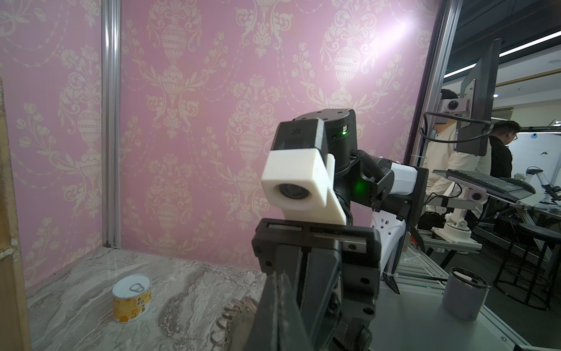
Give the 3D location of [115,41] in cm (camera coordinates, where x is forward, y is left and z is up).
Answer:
(61.9, 51.3, 38.5)

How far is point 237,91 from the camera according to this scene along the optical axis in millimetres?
648

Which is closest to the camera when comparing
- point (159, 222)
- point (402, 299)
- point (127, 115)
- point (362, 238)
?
point (362, 238)

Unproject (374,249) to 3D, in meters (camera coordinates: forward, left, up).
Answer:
(0.146, -0.072, -0.053)

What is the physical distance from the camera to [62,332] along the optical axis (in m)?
0.408

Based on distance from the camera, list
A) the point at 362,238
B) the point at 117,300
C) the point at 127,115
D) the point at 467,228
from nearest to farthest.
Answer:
1. the point at 362,238
2. the point at 117,300
3. the point at 127,115
4. the point at 467,228

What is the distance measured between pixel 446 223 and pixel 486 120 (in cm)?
89.4

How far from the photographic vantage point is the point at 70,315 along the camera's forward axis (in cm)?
44.3

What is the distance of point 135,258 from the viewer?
0.648 metres

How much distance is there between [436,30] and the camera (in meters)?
0.586

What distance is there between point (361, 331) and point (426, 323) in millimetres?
363

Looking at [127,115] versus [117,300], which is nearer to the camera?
[117,300]

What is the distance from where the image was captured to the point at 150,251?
0.753 meters

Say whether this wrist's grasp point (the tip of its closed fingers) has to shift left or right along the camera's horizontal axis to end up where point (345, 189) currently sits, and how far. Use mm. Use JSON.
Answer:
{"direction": "right", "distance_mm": 84}

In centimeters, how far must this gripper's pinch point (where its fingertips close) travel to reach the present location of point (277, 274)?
4.8

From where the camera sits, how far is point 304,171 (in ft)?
0.330

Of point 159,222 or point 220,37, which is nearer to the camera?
point 220,37

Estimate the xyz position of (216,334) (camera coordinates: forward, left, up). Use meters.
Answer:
(0.447, 0.139, -0.344)

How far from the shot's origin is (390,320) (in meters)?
0.545

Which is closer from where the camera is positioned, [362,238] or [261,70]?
[362,238]

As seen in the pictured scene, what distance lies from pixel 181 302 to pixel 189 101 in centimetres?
56.1

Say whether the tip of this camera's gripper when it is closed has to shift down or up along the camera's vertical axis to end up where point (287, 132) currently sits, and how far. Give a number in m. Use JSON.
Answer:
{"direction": "up", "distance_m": 0.073}

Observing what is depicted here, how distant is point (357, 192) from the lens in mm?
255

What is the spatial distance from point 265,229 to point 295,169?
8.2 cm

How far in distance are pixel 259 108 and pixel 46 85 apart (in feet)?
1.768

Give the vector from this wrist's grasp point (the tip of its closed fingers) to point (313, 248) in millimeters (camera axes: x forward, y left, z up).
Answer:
(50, -26, -1)

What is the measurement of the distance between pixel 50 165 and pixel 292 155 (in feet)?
2.419
